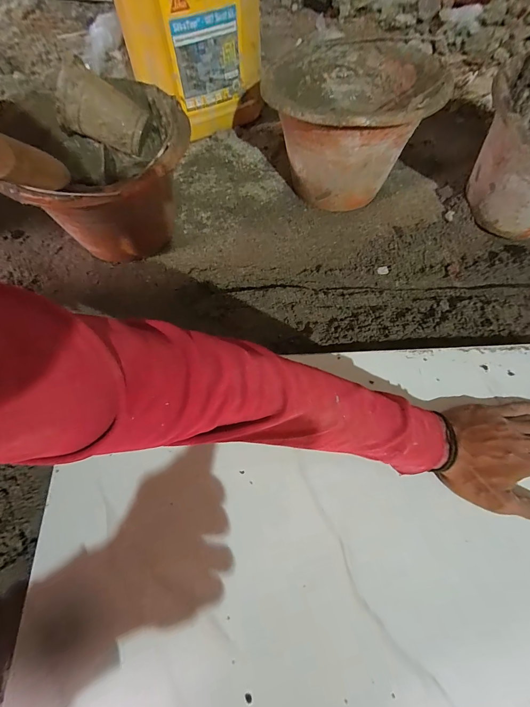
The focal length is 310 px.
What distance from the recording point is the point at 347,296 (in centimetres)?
47.1

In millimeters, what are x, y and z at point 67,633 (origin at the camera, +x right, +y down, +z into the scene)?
(-187, 265, 293)

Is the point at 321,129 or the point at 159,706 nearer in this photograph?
the point at 159,706

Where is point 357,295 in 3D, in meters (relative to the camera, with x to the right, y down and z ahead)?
(0.141, -0.089, 0.470)

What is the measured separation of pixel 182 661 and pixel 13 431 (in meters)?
0.29

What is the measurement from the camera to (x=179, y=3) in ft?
1.50

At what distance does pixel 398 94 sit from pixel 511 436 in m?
0.53

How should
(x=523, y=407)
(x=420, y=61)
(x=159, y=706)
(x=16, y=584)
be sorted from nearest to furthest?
(x=159, y=706)
(x=16, y=584)
(x=523, y=407)
(x=420, y=61)

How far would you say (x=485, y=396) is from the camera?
379 mm

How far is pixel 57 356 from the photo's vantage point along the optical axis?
0.14 meters

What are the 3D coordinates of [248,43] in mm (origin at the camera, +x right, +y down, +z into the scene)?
(-29, -533, 531)

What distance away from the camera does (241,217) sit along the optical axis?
1.776 feet

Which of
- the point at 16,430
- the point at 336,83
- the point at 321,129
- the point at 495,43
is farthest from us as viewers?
the point at 495,43

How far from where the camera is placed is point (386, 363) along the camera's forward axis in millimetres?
396

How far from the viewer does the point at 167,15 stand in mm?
454

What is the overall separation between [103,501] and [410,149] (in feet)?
2.60

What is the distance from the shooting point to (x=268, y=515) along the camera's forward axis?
0.33 m

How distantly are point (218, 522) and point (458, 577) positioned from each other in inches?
9.72

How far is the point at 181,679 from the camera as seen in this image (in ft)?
0.90

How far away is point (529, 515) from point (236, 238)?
0.53 m

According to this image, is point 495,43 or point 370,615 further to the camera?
point 495,43

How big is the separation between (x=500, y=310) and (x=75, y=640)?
63.1 centimetres

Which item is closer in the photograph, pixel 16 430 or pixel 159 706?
pixel 16 430
